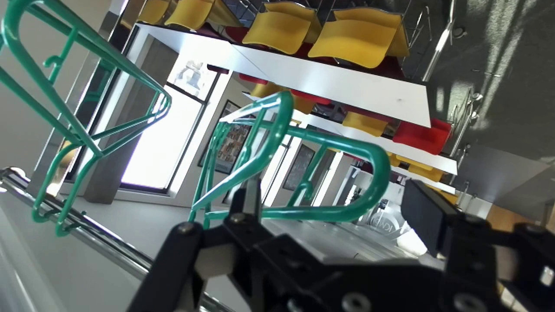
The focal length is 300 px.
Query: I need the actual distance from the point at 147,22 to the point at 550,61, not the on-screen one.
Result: 3.42 metres.
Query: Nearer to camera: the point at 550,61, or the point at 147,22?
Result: The point at 550,61.
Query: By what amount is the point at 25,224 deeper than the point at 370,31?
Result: 0.26 metres.
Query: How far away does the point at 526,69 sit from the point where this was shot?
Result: 2.35 metres.
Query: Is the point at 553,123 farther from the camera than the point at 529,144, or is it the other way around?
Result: The point at 529,144.
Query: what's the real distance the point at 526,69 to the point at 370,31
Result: 1.60 metres.
